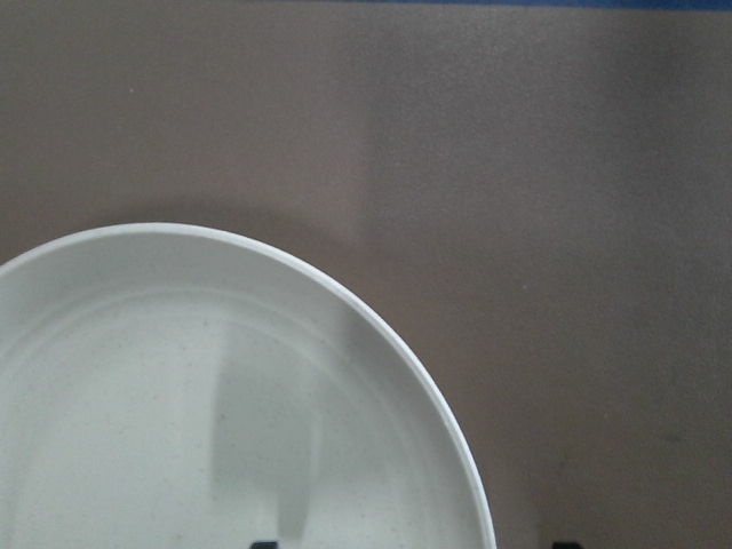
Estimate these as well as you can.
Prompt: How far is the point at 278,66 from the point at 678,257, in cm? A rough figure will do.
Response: 15cm

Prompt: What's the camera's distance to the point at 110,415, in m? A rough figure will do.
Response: 0.18m

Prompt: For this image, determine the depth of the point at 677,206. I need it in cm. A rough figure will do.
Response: 16cm

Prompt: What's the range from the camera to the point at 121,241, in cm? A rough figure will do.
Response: 16cm

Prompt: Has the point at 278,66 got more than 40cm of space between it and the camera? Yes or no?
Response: No

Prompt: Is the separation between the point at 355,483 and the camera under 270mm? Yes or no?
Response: Yes

